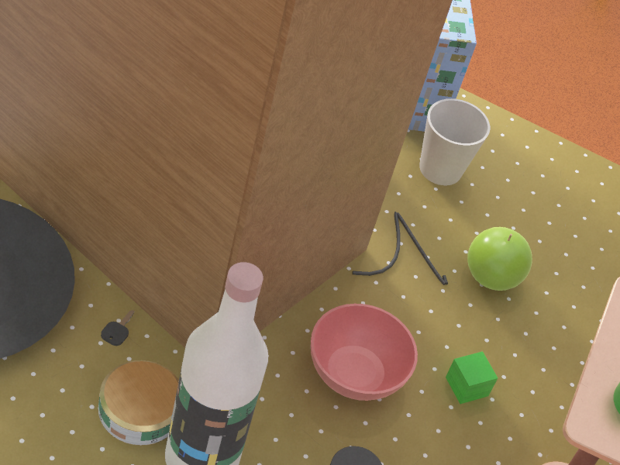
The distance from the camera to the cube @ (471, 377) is 1.42 metres.
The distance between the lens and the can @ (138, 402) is 1.32 metres.
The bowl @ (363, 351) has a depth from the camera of 1.45 metres.
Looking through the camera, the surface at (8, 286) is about 1.42 metres away.
